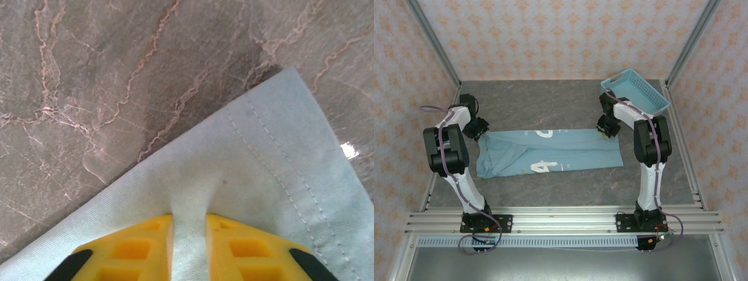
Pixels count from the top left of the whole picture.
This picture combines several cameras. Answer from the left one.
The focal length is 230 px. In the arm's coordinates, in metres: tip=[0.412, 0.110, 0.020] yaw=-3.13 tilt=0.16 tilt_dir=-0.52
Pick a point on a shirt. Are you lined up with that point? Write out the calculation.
Shirt: at (263, 175)
Where the gripper would land: (190, 224)
Offset right in the image ≈ 0.026 m
Offset up in the image ≈ 0.026 m
Image right, in the arm's axes = (cos(yaw), sin(yaw)) = (cos(-3.13), sin(-3.13)) = (-1.000, -0.012)
Image up, in the arm's axes = (-sin(yaw), cos(yaw)) = (0.012, -1.000)
Move = offset right * image right + offset up * image up = 0.026 * (-1.000, -0.012) + 0.026 * (0.012, -1.000) = (-0.026, -0.026) m
Goal = tip + move = (0.412, 0.110) + (-0.026, -0.026) = (0.386, 0.084) m
Distance to move = sqrt((-0.026)^2 + (-0.026)^2) = 0.037 m
Lined up (within 0.02 m)? 0.037 >= 0.02, so no
